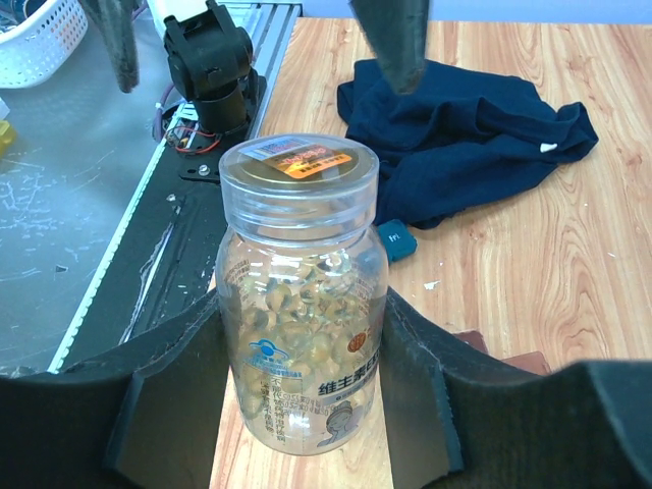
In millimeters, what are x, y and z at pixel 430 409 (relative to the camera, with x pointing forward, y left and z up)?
(69, -19, -29)

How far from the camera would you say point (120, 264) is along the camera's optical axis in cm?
43.0

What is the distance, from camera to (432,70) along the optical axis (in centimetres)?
47.5

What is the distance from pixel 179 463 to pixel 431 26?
70.7 centimetres

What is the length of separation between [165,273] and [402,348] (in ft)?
1.242

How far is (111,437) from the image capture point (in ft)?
0.199

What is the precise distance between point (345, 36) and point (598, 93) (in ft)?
1.232

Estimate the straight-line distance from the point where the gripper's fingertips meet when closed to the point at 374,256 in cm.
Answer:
5.1

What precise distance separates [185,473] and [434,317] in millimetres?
322

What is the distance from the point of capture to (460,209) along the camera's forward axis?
414 millimetres

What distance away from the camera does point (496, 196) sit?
427 mm

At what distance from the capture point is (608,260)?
401 millimetres

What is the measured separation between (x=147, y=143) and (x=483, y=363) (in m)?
0.546

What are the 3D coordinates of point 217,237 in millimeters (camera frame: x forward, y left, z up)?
(444, 118, 5)

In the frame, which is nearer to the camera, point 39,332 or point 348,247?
point 348,247

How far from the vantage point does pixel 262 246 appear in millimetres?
93

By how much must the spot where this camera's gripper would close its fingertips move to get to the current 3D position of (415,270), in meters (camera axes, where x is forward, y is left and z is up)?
(0.260, -0.101, -0.010)

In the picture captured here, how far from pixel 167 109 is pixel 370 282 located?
55.4cm

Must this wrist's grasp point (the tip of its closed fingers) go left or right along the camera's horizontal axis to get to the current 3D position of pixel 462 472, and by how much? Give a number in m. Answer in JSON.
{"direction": "right", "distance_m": 0.028}

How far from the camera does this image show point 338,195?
0.279 ft

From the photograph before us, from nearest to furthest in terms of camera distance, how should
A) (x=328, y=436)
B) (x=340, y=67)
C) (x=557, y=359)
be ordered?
(x=328, y=436)
(x=557, y=359)
(x=340, y=67)

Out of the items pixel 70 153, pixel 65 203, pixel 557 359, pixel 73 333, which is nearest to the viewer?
pixel 557 359

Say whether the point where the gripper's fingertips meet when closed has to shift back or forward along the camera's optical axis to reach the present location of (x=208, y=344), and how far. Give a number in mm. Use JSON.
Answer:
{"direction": "back", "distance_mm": 41}

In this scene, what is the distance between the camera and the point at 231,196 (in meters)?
0.089

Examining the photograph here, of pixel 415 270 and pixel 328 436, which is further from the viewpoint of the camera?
pixel 415 270

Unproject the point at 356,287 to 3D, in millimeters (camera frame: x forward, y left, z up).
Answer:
(99, -8, -11)

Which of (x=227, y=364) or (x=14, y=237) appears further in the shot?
(x=14, y=237)
